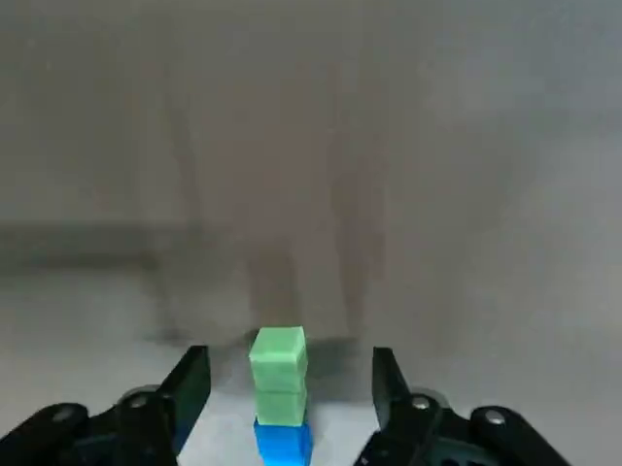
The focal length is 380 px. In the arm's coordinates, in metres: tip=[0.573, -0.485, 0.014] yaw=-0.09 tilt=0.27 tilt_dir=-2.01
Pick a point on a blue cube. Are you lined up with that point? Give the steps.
Blue cube: pixel (286, 446)
Where the gripper would land: (292, 360)
Offset right in the image ~ -0.003 m
Offset up in the image ~ -0.038 m
Image right, in the arm's axes = (cos(yaw), sin(yaw)) = (cos(-0.09), sin(-0.09)) = (0.996, -0.090)
Image up, in the arm's axes = (-sin(yaw), cos(yaw)) = (0.090, 0.996)
Move = offset right * image right + offset up * image up = -0.003 * (0.996, -0.090) + (-0.038) * (0.090, 0.996) = (-0.006, -0.038) m
Target = tip + move = (0.573, -0.485) + (-0.006, -0.038) = (0.567, -0.523) m
Distance to move = sqrt((-0.006)**2 + (-0.038)**2) = 0.038 m
Lined up (within 0.02 m)? 0.038 >= 0.02, so no
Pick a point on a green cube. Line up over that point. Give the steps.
Green cube: pixel (277, 354)
Where the gripper would land: (292, 360)
Offset right in the image ~ -0.006 m
Offset up in the image ~ 0.008 m
Image right, in the arm's axes = (cos(yaw), sin(yaw)) = (cos(-0.09), sin(-0.09)) = (0.996, -0.090)
Image up, in the arm's axes = (-sin(yaw), cos(yaw)) = (0.090, 0.996)
Move = offset right * image right + offset up * image up = -0.006 * (0.996, -0.090) + 0.008 * (0.090, 0.996) = (-0.005, 0.009) m
Target = tip + move = (0.573, -0.485) + (-0.005, 0.009) = (0.568, -0.476) m
Distance to move = sqrt((-0.005)**2 + 0.009**2) = 0.010 m
Lined up already (within 0.02 m)? 0.010 < 0.02, so yes
